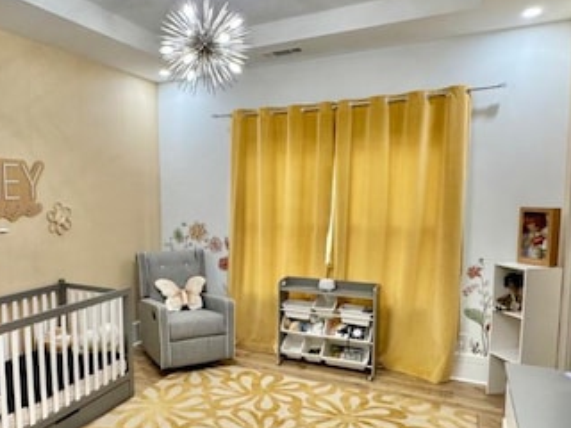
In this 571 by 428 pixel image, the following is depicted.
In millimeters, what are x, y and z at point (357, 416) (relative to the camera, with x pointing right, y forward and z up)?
(424, 3094, -1282)

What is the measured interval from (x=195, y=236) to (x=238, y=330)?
38.8 inches

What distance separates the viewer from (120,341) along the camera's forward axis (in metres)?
3.10

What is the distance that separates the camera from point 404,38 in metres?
3.73

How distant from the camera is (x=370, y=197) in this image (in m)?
3.97

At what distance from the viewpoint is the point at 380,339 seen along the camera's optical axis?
398 centimetres

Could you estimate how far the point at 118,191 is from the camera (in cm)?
407

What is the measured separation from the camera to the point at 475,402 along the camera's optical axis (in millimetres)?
3470

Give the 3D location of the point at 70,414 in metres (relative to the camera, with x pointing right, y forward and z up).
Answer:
(-1.27, 2.61, -1.19)

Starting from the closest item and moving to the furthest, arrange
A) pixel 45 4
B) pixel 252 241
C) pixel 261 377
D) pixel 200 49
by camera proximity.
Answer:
pixel 200 49 → pixel 45 4 → pixel 261 377 → pixel 252 241

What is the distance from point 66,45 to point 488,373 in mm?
3865

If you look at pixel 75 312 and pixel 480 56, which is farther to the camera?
pixel 480 56

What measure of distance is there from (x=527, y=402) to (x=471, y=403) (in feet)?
6.27

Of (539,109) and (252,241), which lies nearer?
(539,109)

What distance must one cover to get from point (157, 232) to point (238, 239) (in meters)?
0.90

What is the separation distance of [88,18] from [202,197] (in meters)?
1.91

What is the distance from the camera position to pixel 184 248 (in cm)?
453

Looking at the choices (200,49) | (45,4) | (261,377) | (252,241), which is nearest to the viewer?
(200,49)

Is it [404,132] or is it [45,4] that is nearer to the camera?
[45,4]

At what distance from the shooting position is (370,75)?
13.1ft

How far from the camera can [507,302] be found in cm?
365

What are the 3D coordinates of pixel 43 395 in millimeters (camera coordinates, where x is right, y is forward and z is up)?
(-1335, 2414, -1002)

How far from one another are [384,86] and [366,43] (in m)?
0.36
